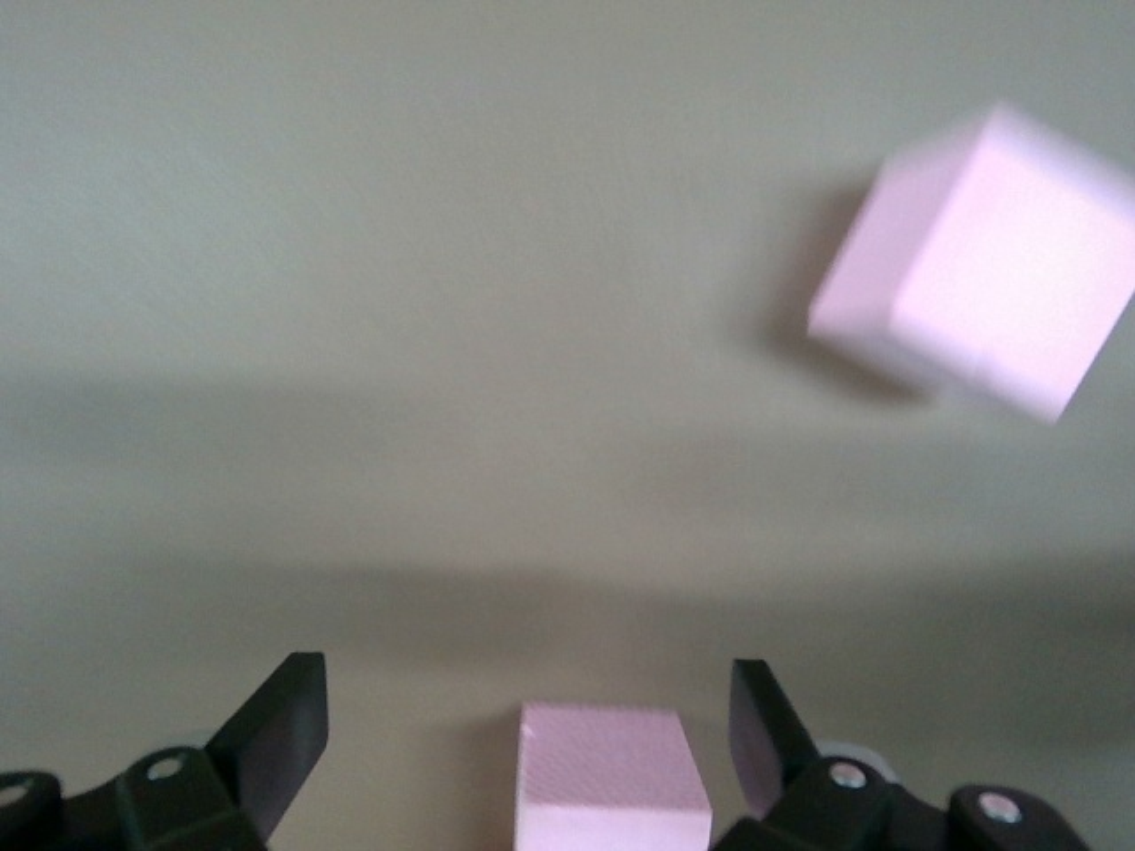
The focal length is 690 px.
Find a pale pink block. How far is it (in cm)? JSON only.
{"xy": [603, 780], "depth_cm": 21.0}
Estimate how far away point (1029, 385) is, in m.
0.193
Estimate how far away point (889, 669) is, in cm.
26.2
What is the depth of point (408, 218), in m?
0.230
